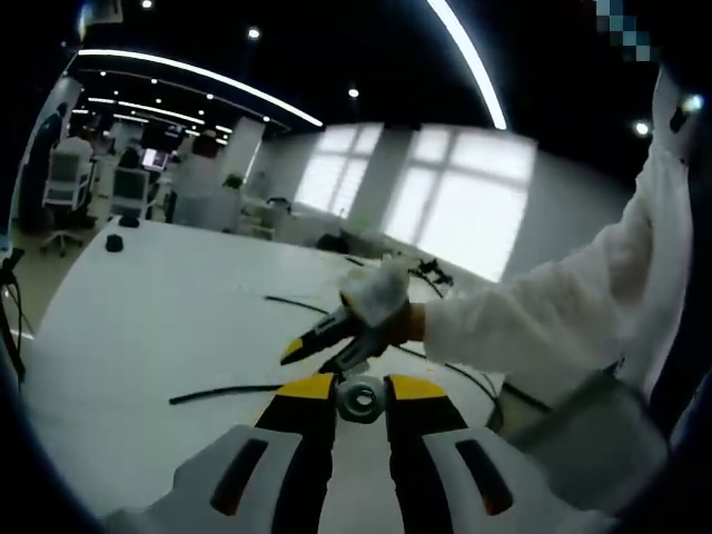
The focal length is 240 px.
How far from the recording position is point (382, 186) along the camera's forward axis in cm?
300.8

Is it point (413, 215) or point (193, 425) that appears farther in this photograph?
point (413, 215)

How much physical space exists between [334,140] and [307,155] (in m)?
0.668

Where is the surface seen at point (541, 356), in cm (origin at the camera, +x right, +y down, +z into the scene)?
(21.9, 10.6, 20.3)

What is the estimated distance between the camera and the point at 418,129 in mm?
2696

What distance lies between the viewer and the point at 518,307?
227mm

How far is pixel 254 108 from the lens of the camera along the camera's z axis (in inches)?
139.86

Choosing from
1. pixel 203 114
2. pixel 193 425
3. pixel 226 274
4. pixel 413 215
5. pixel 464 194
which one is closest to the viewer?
pixel 193 425

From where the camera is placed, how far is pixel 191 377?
23.5 cm

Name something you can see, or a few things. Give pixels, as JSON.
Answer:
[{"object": "small grey-white cable gland", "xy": [361, 401]}]

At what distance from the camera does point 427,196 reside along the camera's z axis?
8.555 ft

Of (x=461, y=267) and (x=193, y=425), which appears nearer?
(x=193, y=425)

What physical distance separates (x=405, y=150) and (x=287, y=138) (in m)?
3.093

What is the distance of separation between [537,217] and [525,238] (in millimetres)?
266

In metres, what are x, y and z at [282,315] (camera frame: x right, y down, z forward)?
(-0.178, 0.110, 0.516)

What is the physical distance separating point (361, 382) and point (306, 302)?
1.879ft

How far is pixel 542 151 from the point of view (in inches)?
67.99

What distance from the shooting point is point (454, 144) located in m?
2.402
